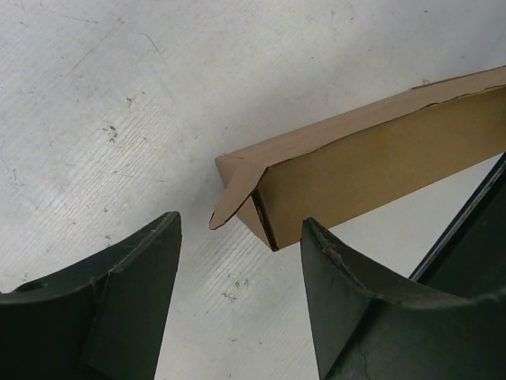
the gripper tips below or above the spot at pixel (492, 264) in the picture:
above
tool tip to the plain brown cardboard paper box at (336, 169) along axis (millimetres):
45
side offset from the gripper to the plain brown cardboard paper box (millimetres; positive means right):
50
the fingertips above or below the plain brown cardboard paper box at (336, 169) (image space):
below
